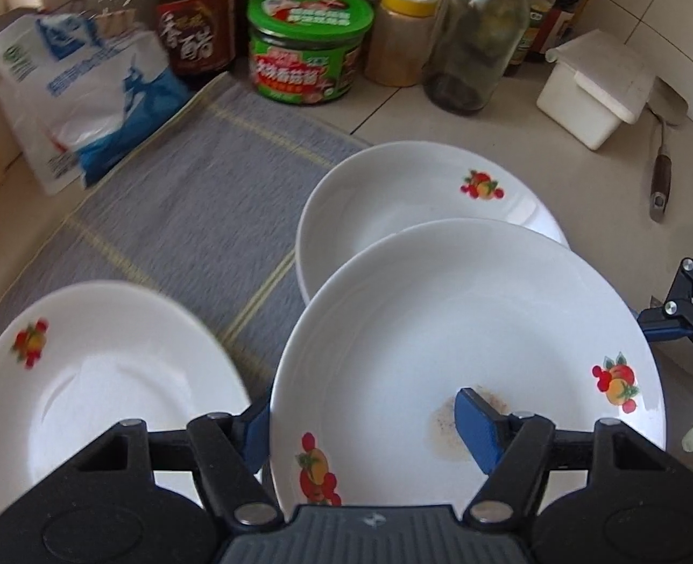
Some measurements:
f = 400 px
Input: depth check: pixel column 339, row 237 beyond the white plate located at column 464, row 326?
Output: yes
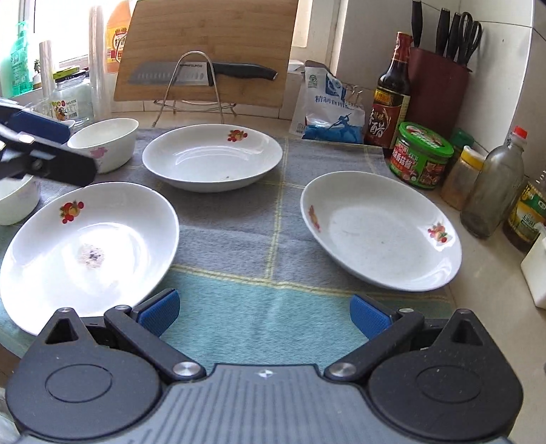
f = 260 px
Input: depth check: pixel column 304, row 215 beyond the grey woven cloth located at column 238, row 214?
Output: no
